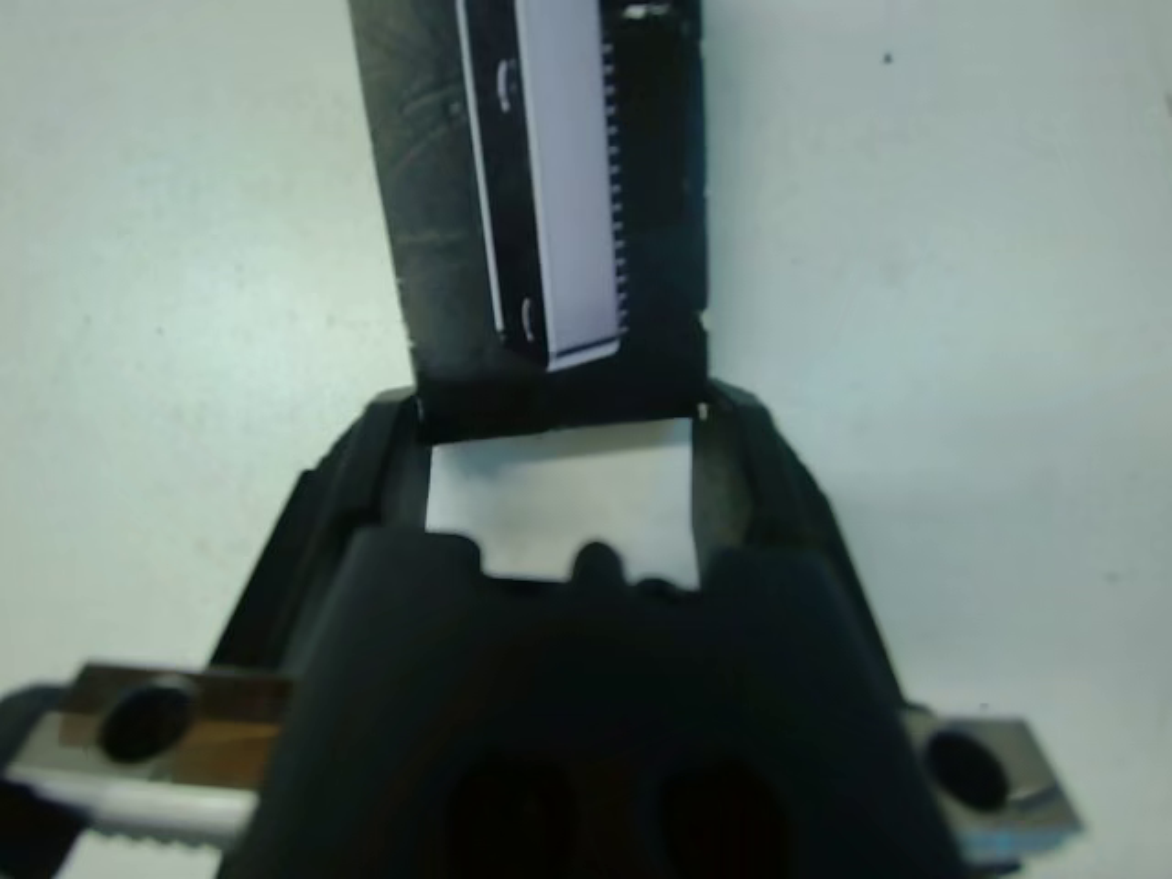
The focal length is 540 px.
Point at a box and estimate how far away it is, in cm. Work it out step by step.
Pixel: (539, 123)
Opposite edges: (387, 221), (704, 212)
Size in pixels = √((704 − 387)² + (221 − 212)²) = 317 px
Physical size ≈ 5.9 cm
Distance from the camera = focal length × physical size ÷ size in pixels = 540 × 5.9 ÷ 317 = 10.1 cm
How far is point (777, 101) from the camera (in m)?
0.128
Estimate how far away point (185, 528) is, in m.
0.128
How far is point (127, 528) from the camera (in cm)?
12.7
